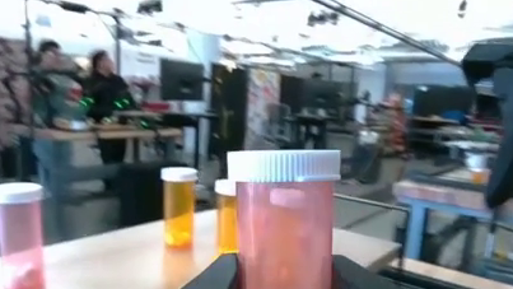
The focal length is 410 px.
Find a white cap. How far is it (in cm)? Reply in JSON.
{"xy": [253, 166], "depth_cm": 9.2}
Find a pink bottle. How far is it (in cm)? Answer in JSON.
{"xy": [15, 197], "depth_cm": 22.8}
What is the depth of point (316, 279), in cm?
9.7
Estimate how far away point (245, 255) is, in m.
0.099
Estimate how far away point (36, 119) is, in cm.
298.1
